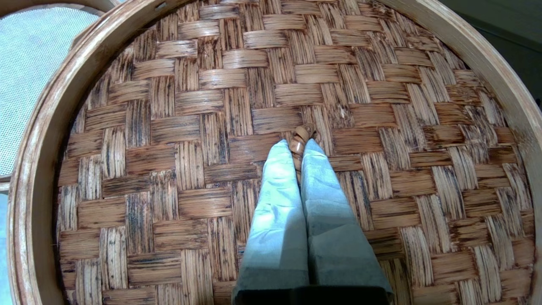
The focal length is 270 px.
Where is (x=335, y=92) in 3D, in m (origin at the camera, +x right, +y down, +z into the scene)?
(0.032, -0.033, 0.143)

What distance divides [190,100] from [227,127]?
0.024 m

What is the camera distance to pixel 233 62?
0.144 m

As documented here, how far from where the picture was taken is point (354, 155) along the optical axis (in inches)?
5.27

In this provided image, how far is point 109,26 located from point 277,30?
0.089m

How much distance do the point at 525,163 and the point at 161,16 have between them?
219 mm

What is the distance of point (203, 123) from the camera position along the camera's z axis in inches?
5.20

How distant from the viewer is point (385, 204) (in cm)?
12.9

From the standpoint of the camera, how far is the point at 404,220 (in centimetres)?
12.8

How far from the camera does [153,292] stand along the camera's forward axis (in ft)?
0.368

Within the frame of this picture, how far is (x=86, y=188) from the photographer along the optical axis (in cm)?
12.3

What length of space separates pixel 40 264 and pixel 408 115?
0.182 metres

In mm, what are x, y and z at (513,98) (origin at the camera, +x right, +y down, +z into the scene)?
(136, -32, 154)

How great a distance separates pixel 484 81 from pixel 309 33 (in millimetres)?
108

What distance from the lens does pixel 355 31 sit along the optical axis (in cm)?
15.8

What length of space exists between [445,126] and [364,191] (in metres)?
0.062

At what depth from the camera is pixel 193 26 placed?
15.2cm

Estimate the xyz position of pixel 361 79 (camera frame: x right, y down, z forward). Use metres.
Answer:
(0.047, -0.041, 0.147)
